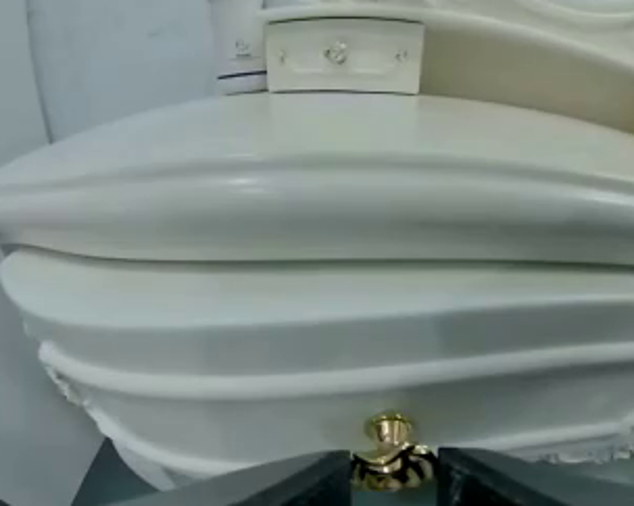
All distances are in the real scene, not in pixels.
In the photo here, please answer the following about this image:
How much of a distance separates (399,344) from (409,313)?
0.038 ft

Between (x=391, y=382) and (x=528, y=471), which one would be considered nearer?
(x=528, y=471)

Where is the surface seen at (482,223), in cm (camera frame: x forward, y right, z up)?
(9.0, 5.2, 1.0)

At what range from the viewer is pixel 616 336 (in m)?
0.08

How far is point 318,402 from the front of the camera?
10.3 centimetres

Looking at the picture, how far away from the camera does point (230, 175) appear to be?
0.10m

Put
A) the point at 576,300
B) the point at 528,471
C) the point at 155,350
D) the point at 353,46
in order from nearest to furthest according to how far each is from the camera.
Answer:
the point at 528,471 < the point at 576,300 < the point at 155,350 < the point at 353,46

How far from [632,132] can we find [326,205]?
56.4 centimetres

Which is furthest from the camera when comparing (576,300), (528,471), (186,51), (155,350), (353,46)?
(186,51)

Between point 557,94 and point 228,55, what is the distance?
459mm

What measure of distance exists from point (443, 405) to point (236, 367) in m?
0.07

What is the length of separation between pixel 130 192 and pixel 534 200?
4.95 inches

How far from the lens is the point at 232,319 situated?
0.326 feet

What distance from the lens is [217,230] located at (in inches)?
3.90

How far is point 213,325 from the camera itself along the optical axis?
3.93 inches

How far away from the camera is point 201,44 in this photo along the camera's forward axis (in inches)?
18.96

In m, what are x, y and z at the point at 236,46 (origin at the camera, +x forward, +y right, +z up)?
(0.395, -0.115, 0.275)

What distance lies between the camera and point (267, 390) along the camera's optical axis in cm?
10.3

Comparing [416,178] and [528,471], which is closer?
[528,471]

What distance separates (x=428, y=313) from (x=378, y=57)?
1.066 ft

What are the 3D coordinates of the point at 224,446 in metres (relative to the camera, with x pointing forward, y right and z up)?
(0.117, -0.042, -0.079)

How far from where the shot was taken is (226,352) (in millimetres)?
102

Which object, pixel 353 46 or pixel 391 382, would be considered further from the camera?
pixel 353 46
